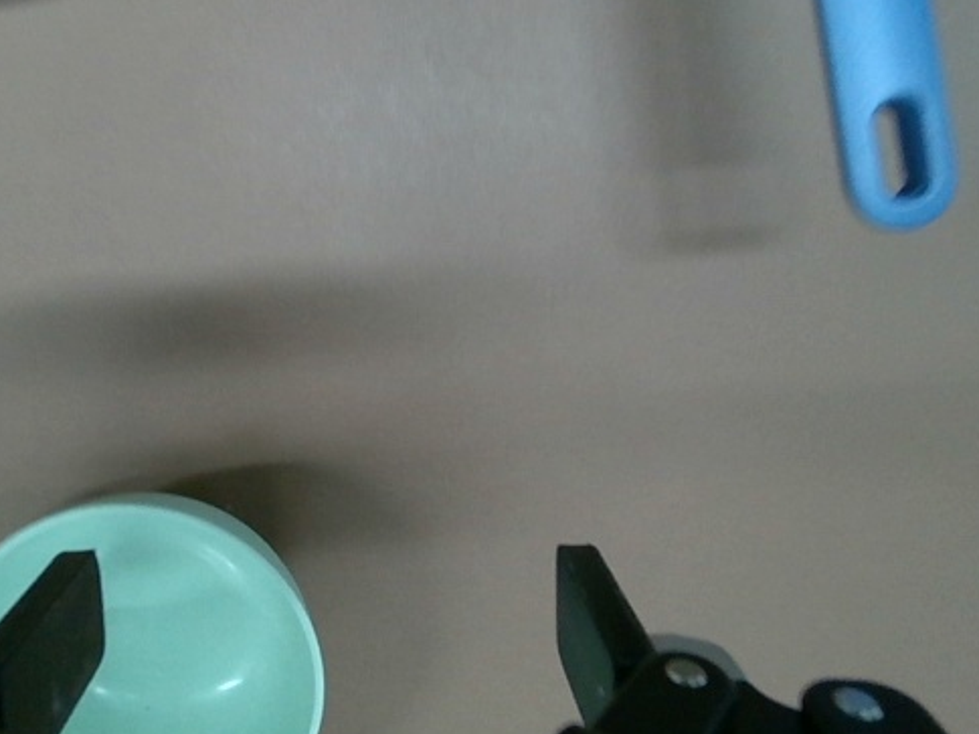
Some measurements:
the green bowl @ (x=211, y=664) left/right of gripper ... left
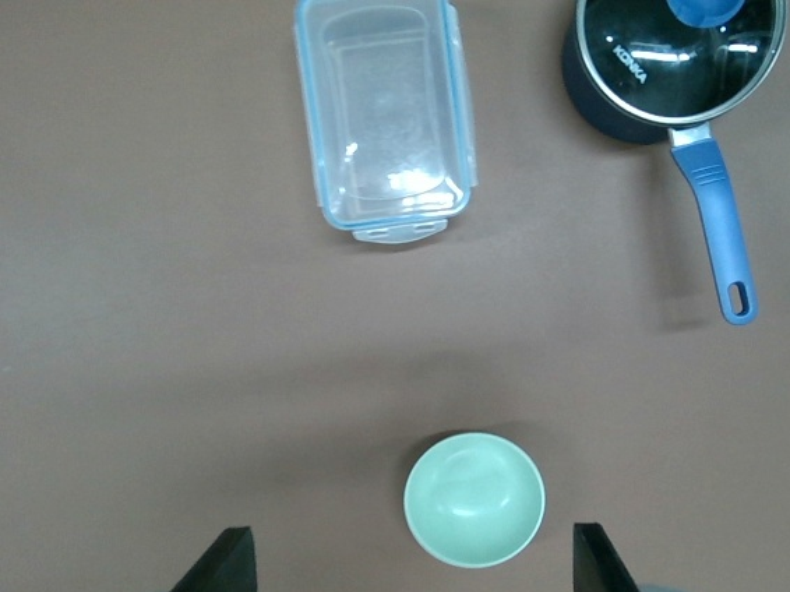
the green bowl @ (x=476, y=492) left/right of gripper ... right
